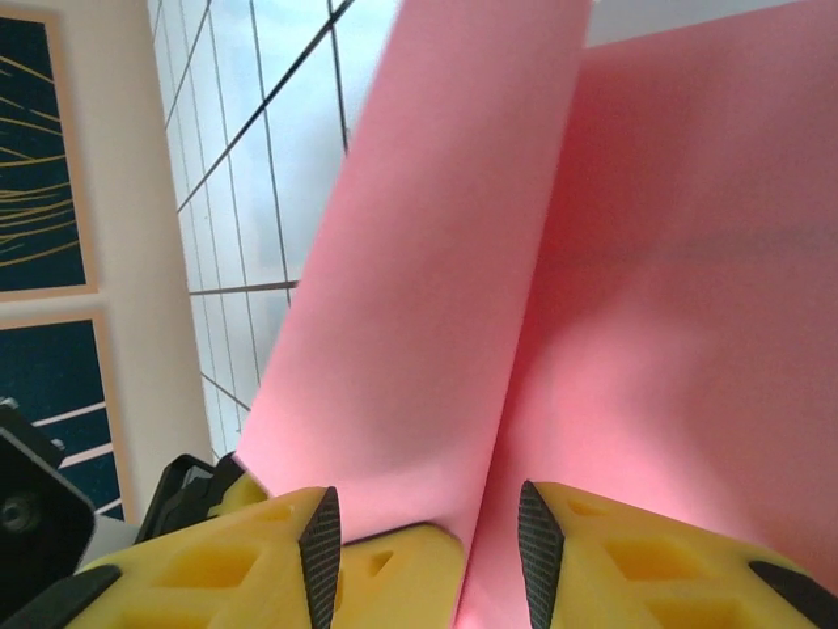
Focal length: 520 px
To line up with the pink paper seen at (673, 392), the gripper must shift right.
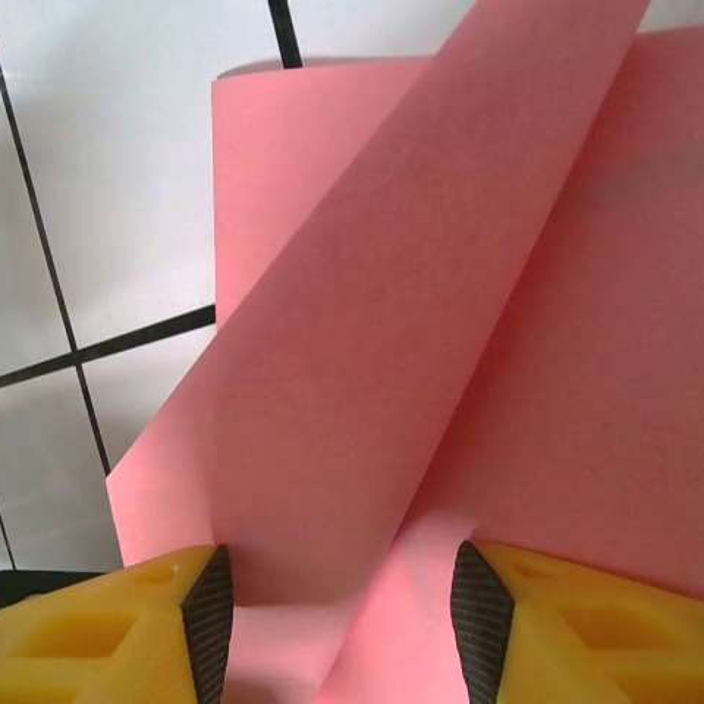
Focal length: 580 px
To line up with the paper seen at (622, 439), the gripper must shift right.
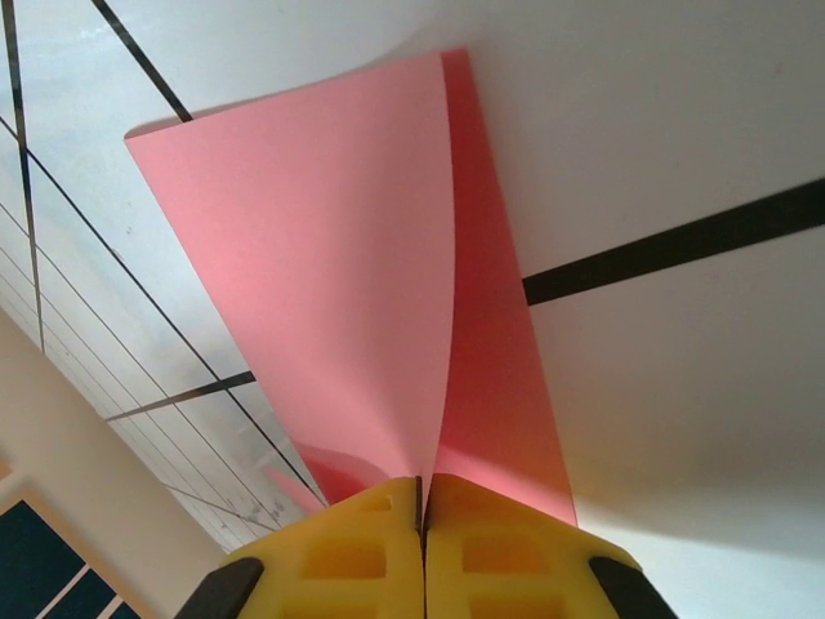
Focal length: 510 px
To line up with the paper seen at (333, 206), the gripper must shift left.
